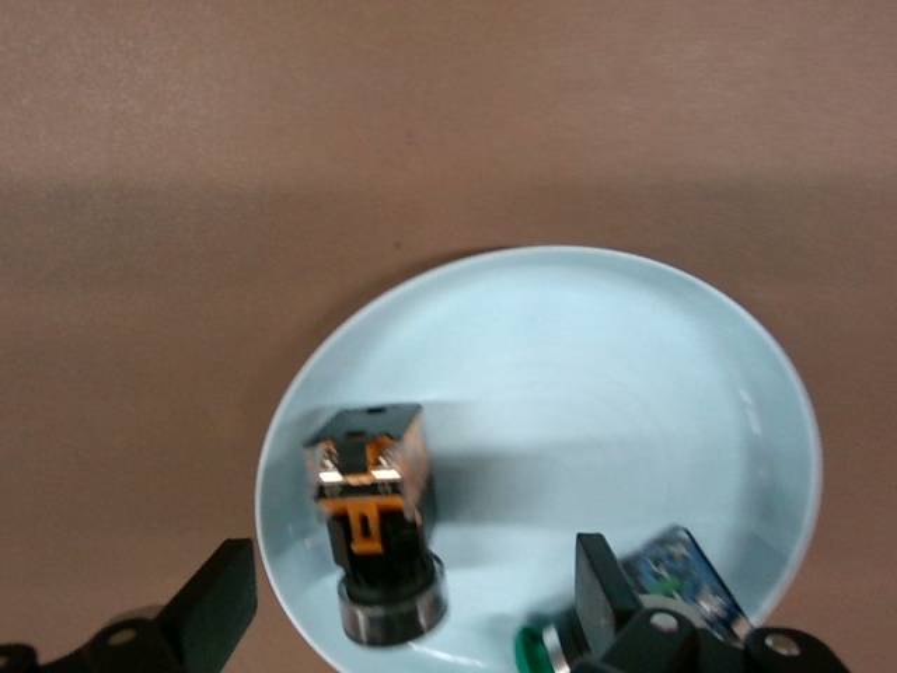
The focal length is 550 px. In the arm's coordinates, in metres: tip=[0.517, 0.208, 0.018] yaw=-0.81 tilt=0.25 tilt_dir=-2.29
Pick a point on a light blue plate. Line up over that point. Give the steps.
Light blue plate: pixel (599, 393)
Spot straight below the gripper: (418, 548)
Gap right in the image ≈ 0.060 m
Gap up in the image ≈ 0.037 m
Image right, in the arm's axes = (cos(yaw), sin(yaw)) = (cos(-0.81), sin(-0.81)) = (0.689, -0.724)
Image up, in the arm's axes = (-sin(yaw), cos(yaw)) = (0.724, 0.689)
Move = gap right × image right + gap up × image up = 0.060 × (0.689, -0.724) + 0.037 × (0.724, 0.689) = (0.068, -0.018) m
Target = tip + move = (0.517, 0.208) + (0.068, -0.018) = (0.585, 0.190) m
Length of the move = √(0.068² + (-0.018)²) = 0.070 m
Already lined up (within 0.02 m)? 0.070 ≥ 0.02, so no
